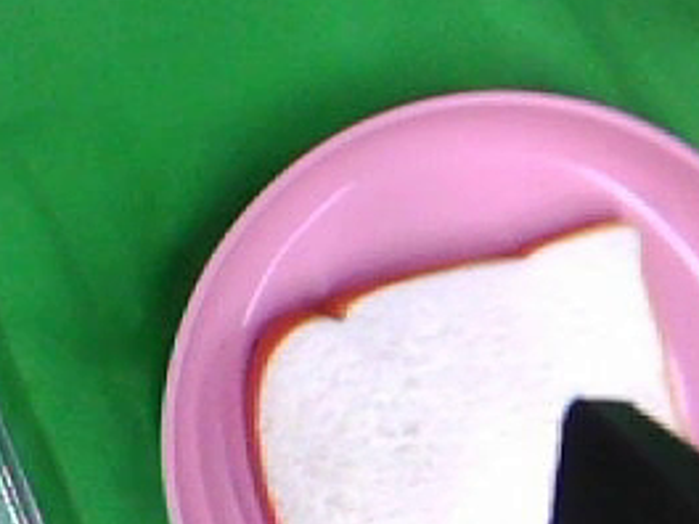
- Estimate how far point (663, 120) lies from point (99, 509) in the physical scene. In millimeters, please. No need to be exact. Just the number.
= 231
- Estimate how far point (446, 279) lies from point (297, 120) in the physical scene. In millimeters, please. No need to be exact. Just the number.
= 73
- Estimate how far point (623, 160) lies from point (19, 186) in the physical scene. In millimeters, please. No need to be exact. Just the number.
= 194
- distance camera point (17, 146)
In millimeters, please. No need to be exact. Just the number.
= 418
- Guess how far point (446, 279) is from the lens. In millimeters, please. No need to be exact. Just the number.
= 419
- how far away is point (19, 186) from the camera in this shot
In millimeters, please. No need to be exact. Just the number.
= 417
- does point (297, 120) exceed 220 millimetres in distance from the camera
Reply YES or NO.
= YES.
